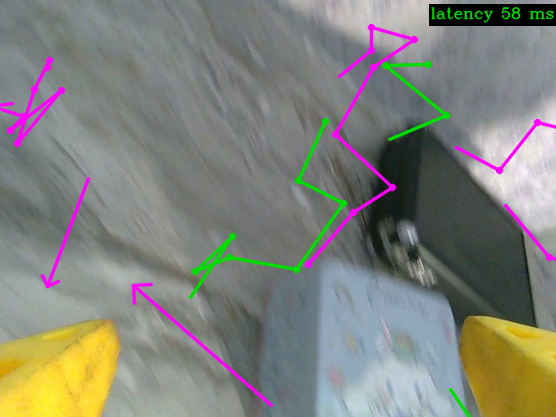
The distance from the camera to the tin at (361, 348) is 244 millimetres.
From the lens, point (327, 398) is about 212 millimetres away.
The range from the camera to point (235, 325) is 271 millimetres.
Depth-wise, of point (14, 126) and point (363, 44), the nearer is point (14, 126).
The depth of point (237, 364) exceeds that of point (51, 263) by 51 millimetres.
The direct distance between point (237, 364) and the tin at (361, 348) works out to 95 millimetres.
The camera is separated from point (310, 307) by 241 millimetres.
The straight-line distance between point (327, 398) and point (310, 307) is 58 millimetres.
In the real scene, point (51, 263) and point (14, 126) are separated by 95 millimetres, point to point.
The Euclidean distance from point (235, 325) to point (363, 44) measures 443 millimetres.
